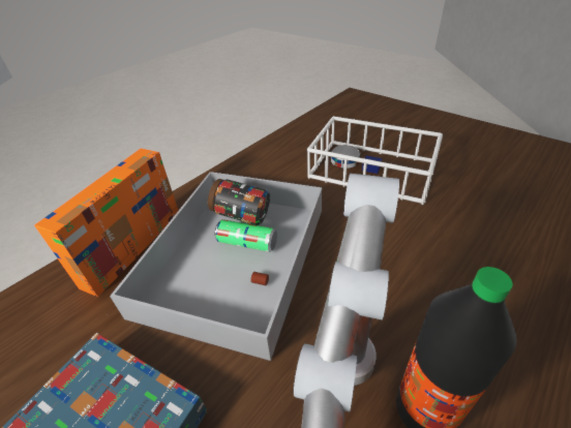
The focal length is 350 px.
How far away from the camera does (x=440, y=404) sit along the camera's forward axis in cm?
43.1

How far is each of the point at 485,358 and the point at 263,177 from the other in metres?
0.75

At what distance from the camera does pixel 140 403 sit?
0.51 meters

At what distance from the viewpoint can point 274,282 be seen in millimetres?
724

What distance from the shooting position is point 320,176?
0.98 metres

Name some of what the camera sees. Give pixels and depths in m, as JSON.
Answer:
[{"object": "bottle", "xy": [456, 355], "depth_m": 0.360}, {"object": "box", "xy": [111, 221], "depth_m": 0.705}, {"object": "can", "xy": [246, 235], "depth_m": 0.765}]

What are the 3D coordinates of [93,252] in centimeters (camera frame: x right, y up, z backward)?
(-37.6, -7.6, -68.4)

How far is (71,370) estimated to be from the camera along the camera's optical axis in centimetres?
55.1

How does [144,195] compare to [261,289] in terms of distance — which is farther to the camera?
[144,195]

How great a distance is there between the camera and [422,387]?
43.8cm

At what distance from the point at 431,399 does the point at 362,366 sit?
0.440 ft

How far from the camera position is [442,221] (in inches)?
32.92

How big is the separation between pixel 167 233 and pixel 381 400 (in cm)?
52.1

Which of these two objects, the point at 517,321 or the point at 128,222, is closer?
the point at 517,321

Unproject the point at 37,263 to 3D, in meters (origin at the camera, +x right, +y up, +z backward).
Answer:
(-1.484, -0.294, -2.090)

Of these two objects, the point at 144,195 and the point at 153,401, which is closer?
the point at 153,401

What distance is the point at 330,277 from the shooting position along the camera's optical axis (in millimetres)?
730

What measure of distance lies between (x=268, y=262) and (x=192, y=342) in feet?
0.73
